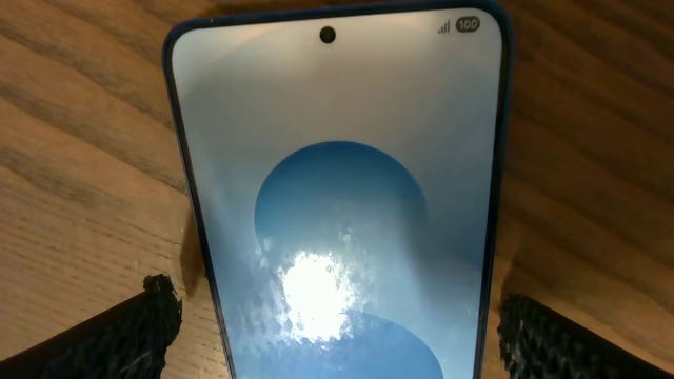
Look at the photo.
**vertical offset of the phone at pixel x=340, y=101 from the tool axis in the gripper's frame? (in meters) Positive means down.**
-0.056

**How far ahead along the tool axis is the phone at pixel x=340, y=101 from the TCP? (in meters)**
0.010

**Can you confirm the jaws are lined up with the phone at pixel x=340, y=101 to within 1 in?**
no

